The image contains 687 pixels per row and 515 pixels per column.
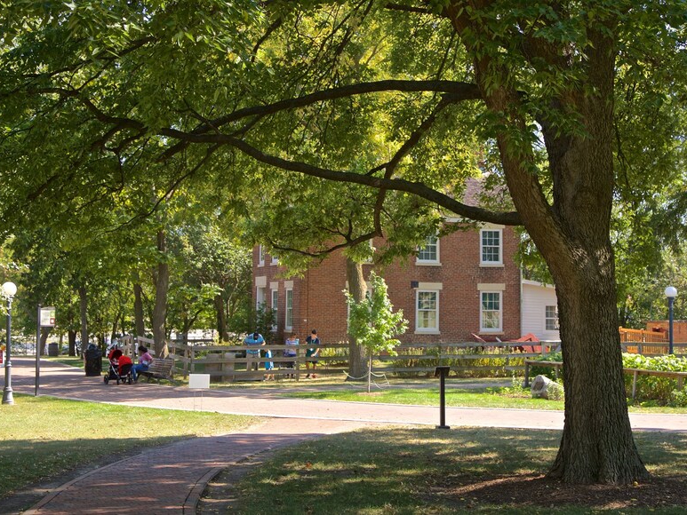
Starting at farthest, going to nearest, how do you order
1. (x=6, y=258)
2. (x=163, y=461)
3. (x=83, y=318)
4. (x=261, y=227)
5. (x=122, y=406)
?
(x=83, y=318) → (x=6, y=258) → (x=122, y=406) → (x=261, y=227) → (x=163, y=461)

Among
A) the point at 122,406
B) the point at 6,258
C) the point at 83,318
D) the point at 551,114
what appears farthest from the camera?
the point at 83,318

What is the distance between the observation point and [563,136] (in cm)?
936

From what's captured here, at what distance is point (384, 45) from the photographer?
22610mm

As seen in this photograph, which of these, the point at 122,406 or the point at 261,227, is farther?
the point at 122,406

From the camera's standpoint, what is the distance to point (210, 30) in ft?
22.1

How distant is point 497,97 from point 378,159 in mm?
16813

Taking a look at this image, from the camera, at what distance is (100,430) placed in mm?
16110

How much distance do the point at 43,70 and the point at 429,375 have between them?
22.3m

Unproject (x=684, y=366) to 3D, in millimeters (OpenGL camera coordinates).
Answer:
(8265, -2642, -21036)

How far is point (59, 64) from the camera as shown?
9.79 meters

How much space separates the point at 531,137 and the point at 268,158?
354 centimetres

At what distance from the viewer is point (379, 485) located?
9.61 metres

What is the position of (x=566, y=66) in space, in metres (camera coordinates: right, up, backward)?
(2.34, 2.01, -9.03)

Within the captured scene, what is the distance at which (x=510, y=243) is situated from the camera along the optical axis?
125ft

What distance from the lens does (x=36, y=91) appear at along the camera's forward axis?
9677mm

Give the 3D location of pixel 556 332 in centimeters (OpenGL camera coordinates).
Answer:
(985, -348, -3979)

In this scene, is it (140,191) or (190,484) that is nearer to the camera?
(190,484)

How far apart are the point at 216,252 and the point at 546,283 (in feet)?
99.4

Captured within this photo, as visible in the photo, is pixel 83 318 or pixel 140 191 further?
pixel 83 318

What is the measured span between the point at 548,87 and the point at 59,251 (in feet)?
88.1

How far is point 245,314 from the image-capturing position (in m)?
42.7

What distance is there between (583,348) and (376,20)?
7.90 metres
